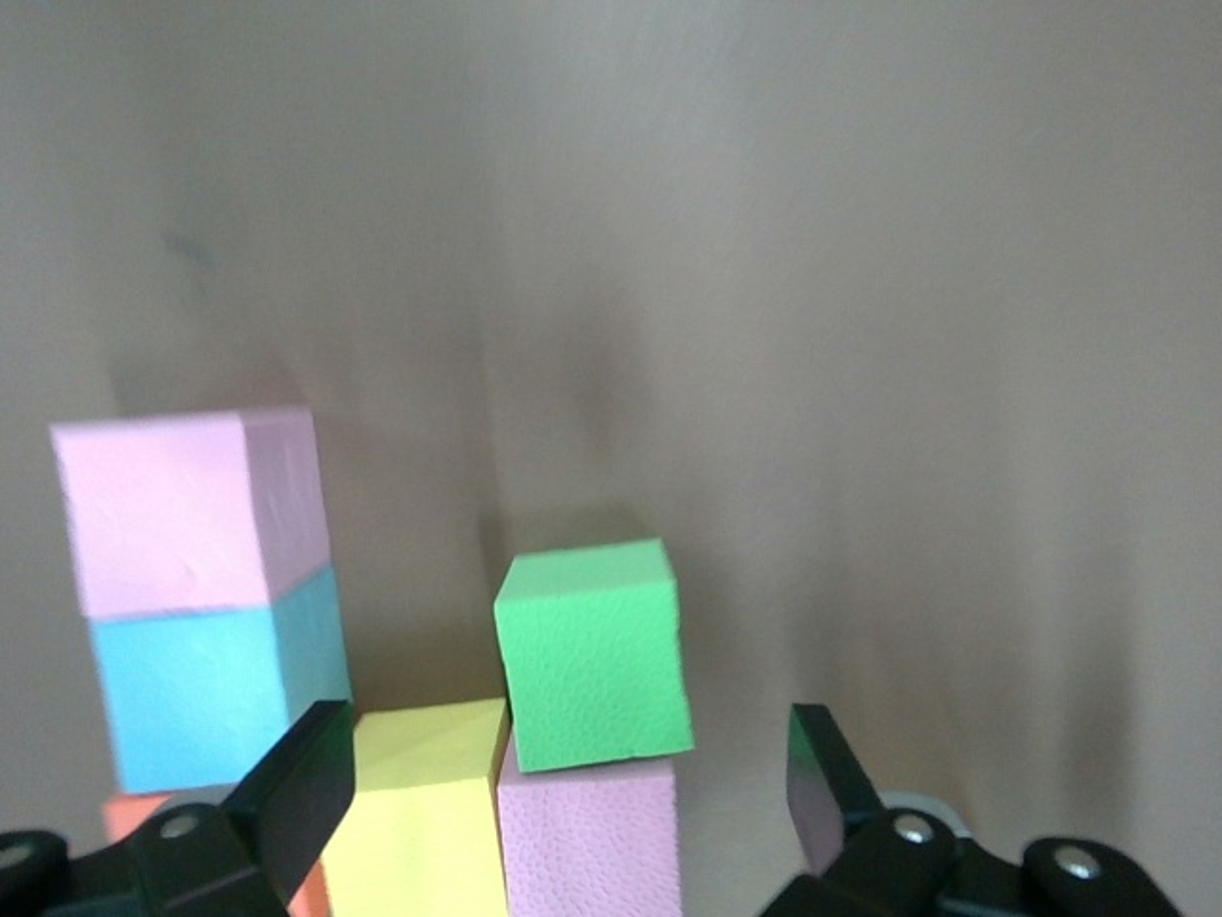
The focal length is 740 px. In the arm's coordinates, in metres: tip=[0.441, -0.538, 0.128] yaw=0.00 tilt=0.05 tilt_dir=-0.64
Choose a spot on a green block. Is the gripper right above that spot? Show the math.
Green block: at (587, 616)
Where the gripper would land: (576, 630)
Gap right in the picture ≈ 0.004 m
Gap up in the picture ≈ 0.005 m
Picture right, in the arm's axes = (cos(yaw), sin(yaw)) = (cos(0.00), sin(0.00)) = (1.000, 0.000)
Picture up, in the arm's axes = (-sin(yaw), cos(yaw)) = (0.000, 1.000)
Move = gap right × picture right + gap up × picture up = 0.004 × (1.000, 0.000) + 0.005 × (0.000, 1.000) = (0.004, 0.005) m
Goal = tip + move = (0.441, -0.538) + (0.004, 0.005) = (0.445, -0.533) m
Length of the move = √(0.004² + 0.005²) = 0.006 m
Lined up (within 0.02 m)? 0.006 < 0.02, so yes
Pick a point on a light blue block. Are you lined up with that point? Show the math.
Light blue block: at (201, 686)
Where the gripper would land: (576, 630)
Gap right in the picture ≈ -0.120 m
Gap up in the picture ≈ -0.014 m
Picture right, in the arm's axes = (cos(yaw), sin(yaw)) = (cos(0.00), sin(0.00)) = (1.000, 0.000)
Picture up, in the arm's axes = (-sin(yaw), cos(yaw)) = (0.000, 1.000)
Move = gap right × picture right + gap up × picture up = -0.120 × (1.000, 0.000) + (-0.014) × (0.000, 1.000) = (-0.120, -0.014) m
Goal = tip + move = (0.441, -0.538) + (-0.120, -0.014) = (0.321, -0.552) m
Length of the move = √((-0.120)² + (-0.014)²) = 0.121 m
Lined up (within 0.02 m)? 0.121 ≥ 0.02, so no
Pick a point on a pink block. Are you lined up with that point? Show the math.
Pink block: at (197, 511)
Where the gripper would land: (576, 630)
Gap right in the picture ≈ -0.116 m
Gap up in the picture ≈ 0.043 m
Picture right, in the arm's axes = (cos(yaw), sin(yaw)) = (cos(0.00), sin(0.00)) = (1.000, 0.000)
Picture up, in the arm's axes = (-sin(yaw), cos(yaw)) = (0.000, 1.000)
Move = gap right × picture right + gap up × picture up = -0.116 × (1.000, 0.000) + 0.043 × (0.000, 1.000) = (-0.116, 0.043) m
Goal = tip + move = (0.441, -0.538) + (-0.116, 0.043) = (0.325, -0.495) m
Length of the move = √((-0.116)² + 0.043²) = 0.124 m
Lined up (within 0.02 m)? 0.124 ≥ 0.02, so no
